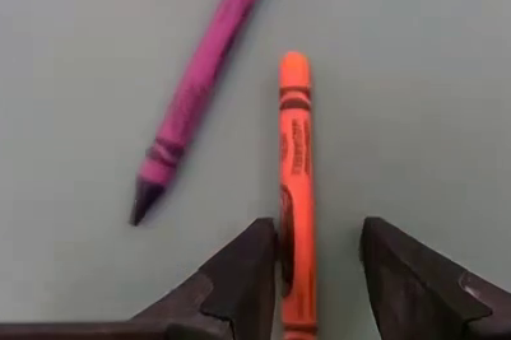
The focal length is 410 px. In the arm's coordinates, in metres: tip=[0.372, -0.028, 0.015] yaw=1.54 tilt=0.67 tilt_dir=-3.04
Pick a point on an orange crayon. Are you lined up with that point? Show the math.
Orange crayon: at (297, 164)
Going straight down, the gripper lands at: (319, 242)
Error right in the image ≈ -0.006 m
Error up in the image ≈ 0.021 m
Image right, in the arm's axes = (cos(yaw), sin(yaw)) = (cos(1.54), sin(1.54)) = (0.031, 1.000)
Image up, in the arm's axes = (-sin(yaw), cos(yaw)) = (-1.000, 0.031)
Move = error right × image right + error up × image up = -0.006 × (0.031, 1.000) + 0.021 × (-1.000, 0.031) = (-0.021, -0.005) m
New position = tip + move = (0.372, -0.028) + (-0.021, -0.005) = (0.351, -0.033) m
Length of the move = √((-0.021)² + (-0.005)²) = 0.022 m
Lined up (within 0.02 m)? 0.022 ≥ 0.02, so no
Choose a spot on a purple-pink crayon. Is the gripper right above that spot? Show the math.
Purple-pink crayon: at (204, 77)
Going straight down, the gripper lands at: (319, 242)
Error right in the image ≈ -0.033 m
Error up in the image ≈ 0.049 m
Image right, in the arm's axes = (cos(yaw), sin(yaw)) = (cos(1.54), sin(1.54)) = (0.031, 1.000)
Image up, in the arm's axes = (-sin(yaw), cos(yaw)) = (-1.000, 0.031)
Move = error right × image right + error up × image up = -0.033 × (0.031, 1.000) + 0.049 × (-1.000, 0.031) = (-0.050, -0.031) m
New position = tip + move = (0.372, -0.028) + (-0.050, -0.031) = (0.322, -0.059) m
Length of the move = √((-0.050)² + (-0.031)²) = 0.059 m
Lined up (within 0.02 m)? 0.059 ≥ 0.02, so no
